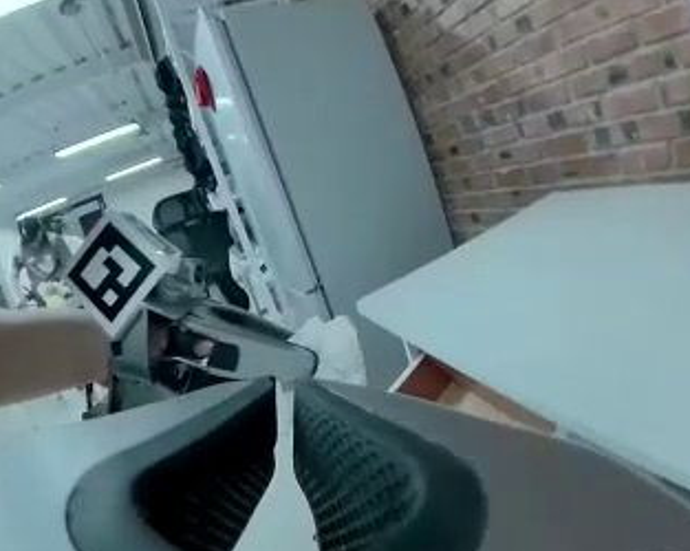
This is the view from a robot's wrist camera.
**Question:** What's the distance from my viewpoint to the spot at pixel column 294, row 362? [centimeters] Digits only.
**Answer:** 25.0

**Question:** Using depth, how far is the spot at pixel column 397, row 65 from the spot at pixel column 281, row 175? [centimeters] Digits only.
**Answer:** 64.8

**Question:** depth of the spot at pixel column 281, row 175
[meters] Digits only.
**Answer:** 0.931

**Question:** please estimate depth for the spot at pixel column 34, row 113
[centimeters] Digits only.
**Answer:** 230.6

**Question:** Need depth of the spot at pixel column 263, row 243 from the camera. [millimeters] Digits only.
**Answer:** 1354

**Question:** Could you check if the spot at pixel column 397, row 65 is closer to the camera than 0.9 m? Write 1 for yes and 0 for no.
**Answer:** 0

